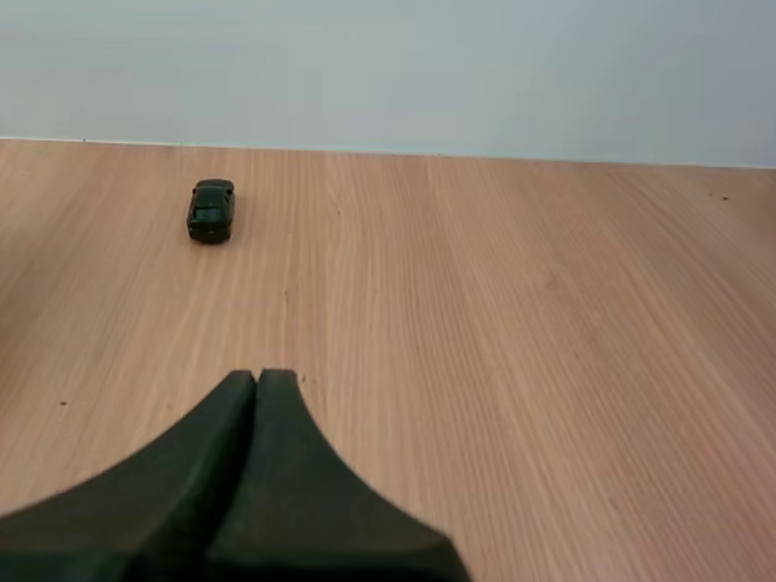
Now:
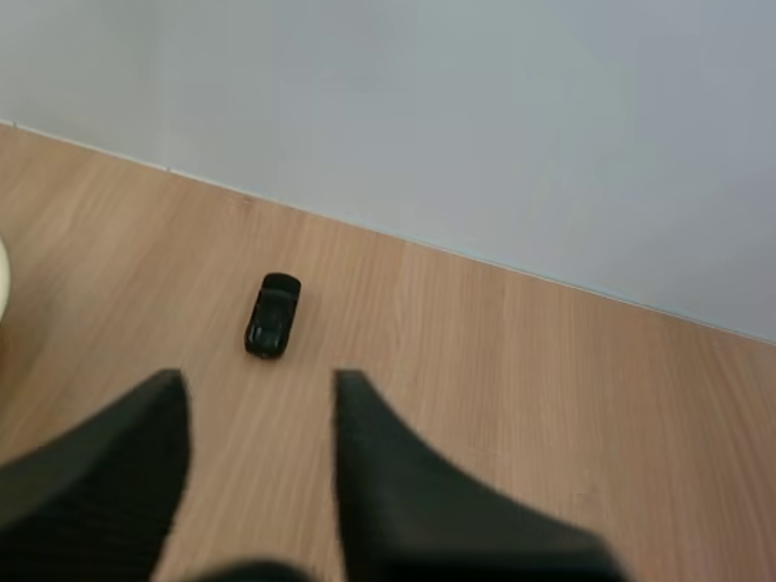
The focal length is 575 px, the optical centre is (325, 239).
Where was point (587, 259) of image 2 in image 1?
[488, 120]
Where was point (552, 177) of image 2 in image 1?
[432, 40]
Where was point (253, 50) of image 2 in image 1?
out of view
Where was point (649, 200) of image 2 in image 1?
[518, 39]
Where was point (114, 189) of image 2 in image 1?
[32, 160]
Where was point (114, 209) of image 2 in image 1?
[34, 172]
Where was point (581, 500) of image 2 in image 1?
[546, 284]
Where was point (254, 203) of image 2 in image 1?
[174, 149]
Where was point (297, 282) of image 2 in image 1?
[230, 183]
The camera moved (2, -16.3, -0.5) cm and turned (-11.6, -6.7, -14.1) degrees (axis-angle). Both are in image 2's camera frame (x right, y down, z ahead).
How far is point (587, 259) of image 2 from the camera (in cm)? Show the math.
Match in image 1: (488, 120)
Lens distortion: small
Corrected for the turn = (488, 120) rotated by (11.6, 6.7, 14.1) degrees = (618, 42)
Parallax in y = 42 - 259 = -217 px
Pixels from centre = 42 - 239 = -197 px
Depth = (focal length * move down - pixels from centre * move ahead) / parallax = (575 * (-16.3) - (-197) * (-0.5)) / (-217) = (-9372.5 - 98.5) / (-217) = -9471 / (-217) = 43.6 cm
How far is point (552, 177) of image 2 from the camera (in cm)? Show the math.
Match in image 1: (432, 40)
Lens distortion: small
Corrected for the turn = (432, 40) rotated by (11.6, 6.7, 14.1) degrees = (584, -65)
Parallax in y = -65 - 177 = -242 px
Pixels from centre = -65 - 239 = -304 px
Depth = (focal length * move down - pixels from centre * move ahead) / parallax = (575 * (-16.3) - (-304) * (-0.5)) / (-242) = (-9372.5 - 152) / (-242) = -9524.5 / (-242) = 39.4 cm
